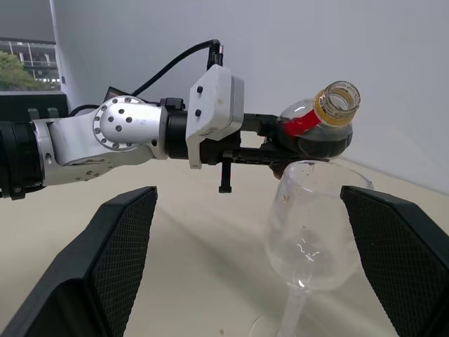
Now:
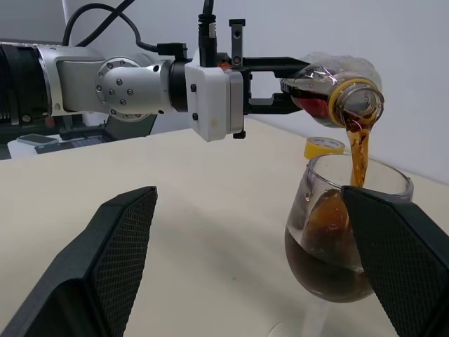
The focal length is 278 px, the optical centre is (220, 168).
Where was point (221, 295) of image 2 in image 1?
[208, 291]
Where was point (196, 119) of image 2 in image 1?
moved
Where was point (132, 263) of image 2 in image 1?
on the gripper
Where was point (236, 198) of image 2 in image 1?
[223, 197]
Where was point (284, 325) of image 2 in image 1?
[265, 317]
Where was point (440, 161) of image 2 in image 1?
[415, 162]
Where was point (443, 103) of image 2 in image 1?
[419, 107]
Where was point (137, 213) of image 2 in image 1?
on the gripper
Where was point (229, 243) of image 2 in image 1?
[216, 241]
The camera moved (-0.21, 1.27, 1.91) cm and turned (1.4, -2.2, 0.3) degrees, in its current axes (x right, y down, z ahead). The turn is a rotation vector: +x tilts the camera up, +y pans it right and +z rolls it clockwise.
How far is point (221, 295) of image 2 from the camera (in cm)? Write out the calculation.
In image 1: (208, 291)
Lens distortion: small
With the camera's turn undone = (208, 291) rotated by (-1.4, 2.2, -0.3) degrees = (219, 299)
Shift in y = 299 - 295 = 4 px, too small to triangulate
Estimated depth ≈ 27.0 cm
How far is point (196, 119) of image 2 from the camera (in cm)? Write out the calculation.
In image 1: it moved, so can't triangulate
Estimated depth ≈ 20.3 cm
